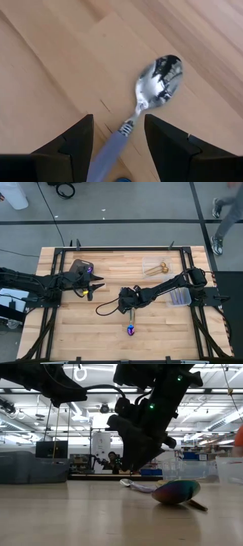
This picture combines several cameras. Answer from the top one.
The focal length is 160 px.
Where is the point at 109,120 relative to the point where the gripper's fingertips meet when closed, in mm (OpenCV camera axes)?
(-11, 7, 37)

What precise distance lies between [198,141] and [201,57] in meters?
0.12

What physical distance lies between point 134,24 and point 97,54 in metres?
0.05

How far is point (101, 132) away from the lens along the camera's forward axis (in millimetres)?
144

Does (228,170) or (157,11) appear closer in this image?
(228,170)

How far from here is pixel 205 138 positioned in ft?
0.50

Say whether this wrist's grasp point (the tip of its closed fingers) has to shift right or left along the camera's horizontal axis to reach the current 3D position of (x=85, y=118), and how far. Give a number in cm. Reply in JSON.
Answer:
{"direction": "left", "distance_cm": 2.1}

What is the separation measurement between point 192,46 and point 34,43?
0.523 feet

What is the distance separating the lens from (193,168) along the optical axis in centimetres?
6.2

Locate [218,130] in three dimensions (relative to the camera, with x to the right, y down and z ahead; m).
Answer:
(0.087, 0.035, 0.156)

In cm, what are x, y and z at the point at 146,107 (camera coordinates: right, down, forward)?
(2.2, 1.5, 14.9)

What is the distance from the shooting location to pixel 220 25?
0.604 ft

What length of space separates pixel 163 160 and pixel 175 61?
8.9 centimetres

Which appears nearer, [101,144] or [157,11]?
[101,144]

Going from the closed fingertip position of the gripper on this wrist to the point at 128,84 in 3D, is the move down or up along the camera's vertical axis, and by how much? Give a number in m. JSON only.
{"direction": "up", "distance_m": 0.025}

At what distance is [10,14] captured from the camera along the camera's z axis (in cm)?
16.1

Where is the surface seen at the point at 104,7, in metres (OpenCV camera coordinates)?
(-0.019, -0.089, 0.175)

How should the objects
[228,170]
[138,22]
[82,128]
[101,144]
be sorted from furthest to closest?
1. [138,22]
2. [101,144]
3. [82,128]
4. [228,170]

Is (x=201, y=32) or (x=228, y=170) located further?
(x=201, y=32)

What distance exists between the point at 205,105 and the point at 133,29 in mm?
102

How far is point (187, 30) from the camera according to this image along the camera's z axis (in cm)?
17.8

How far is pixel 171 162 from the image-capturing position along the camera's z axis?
0.08 m

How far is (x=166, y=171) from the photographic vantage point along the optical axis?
8.1 centimetres

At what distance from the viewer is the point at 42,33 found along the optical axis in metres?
0.16

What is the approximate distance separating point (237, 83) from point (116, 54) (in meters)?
0.12

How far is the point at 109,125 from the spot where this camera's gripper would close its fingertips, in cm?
4.0

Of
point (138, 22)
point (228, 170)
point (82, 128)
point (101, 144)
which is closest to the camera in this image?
point (228, 170)
